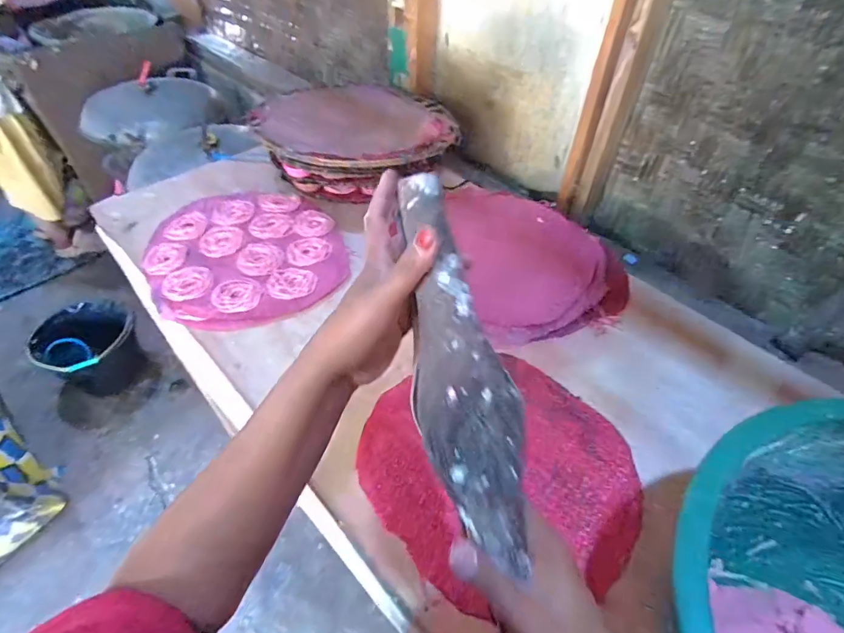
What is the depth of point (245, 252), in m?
0.78
